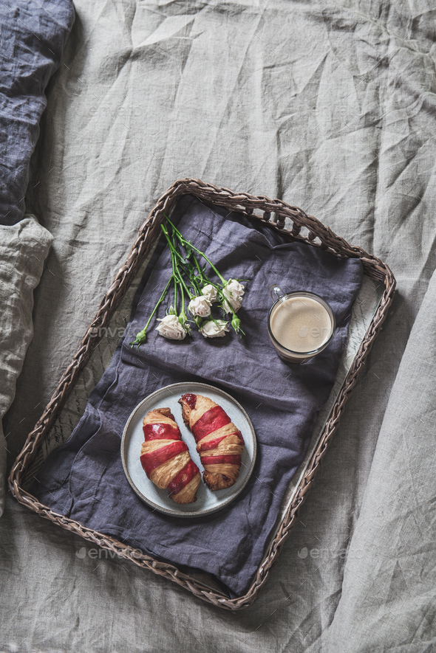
Q: distance from camera to the croissant near (168,457)?
A: Approximately 84.1 cm.
Q: distance from camera to the ceramic plate near (202,492)?
A: Approximately 86.9 cm.
Q: distance from camera to the bouquet of white roses near (193,294)?
A: Approximately 93.9 cm.
